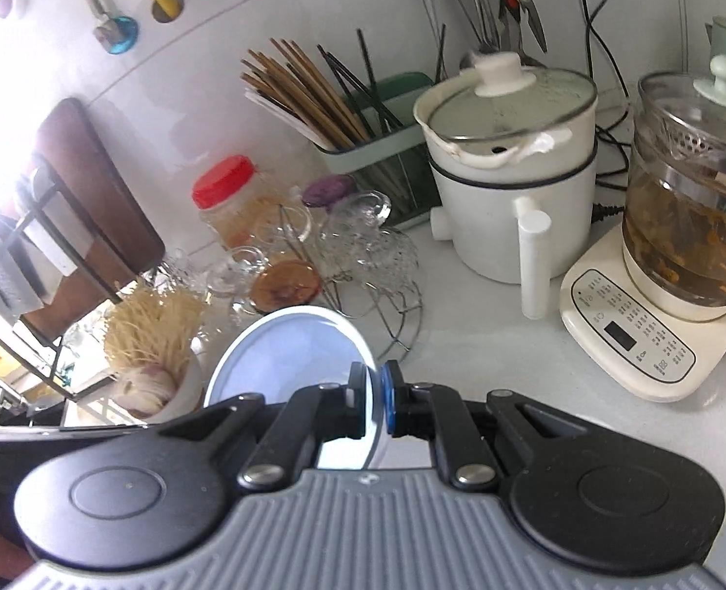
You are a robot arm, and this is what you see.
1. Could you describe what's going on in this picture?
A black two-fingered gripper reaches over a pale kitchen counter, with a round, white-rimmed object at its fingertips. Behind it are a white lidded pot, a glass kettle on a cream base, a rack of glasses, a red-lidded jar and a holder full of chopsticks. A knife rack and some sprouting garlic are on the left.
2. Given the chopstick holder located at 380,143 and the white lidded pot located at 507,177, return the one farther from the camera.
chopstick holder
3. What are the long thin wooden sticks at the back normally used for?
They look like chopsticks, which are used for picking up food when eating or cooking.
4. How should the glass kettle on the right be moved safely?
Slowly and upright, since it holds liquid
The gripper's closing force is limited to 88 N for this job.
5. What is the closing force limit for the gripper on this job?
88 N
